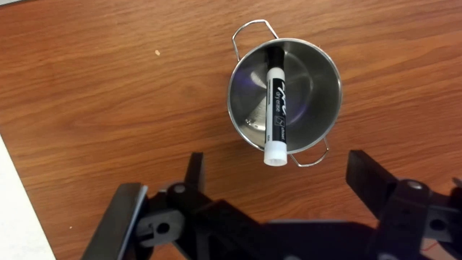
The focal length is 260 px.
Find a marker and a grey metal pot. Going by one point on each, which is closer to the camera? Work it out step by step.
Marker: pixel (275, 159), depth ≈ 19.8 cm
Grey metal pot: pixel (313, 84), depth ≈ 26.6 cm
Comparison: 19.8 < 26.6
Closer: marker
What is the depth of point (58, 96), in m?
0.28
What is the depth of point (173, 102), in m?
0.29
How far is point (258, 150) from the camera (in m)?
0.31
